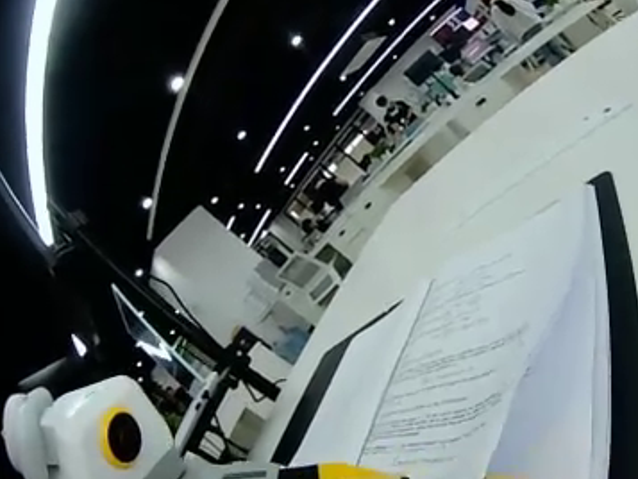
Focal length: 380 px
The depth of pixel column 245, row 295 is 468.6 cm.
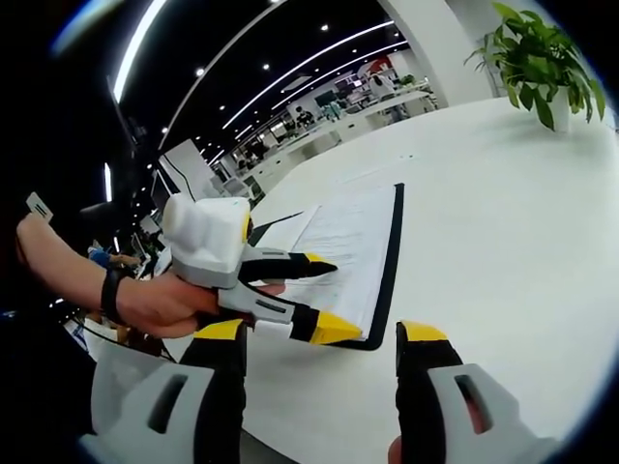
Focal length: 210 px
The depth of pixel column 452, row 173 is 30.9 cm.
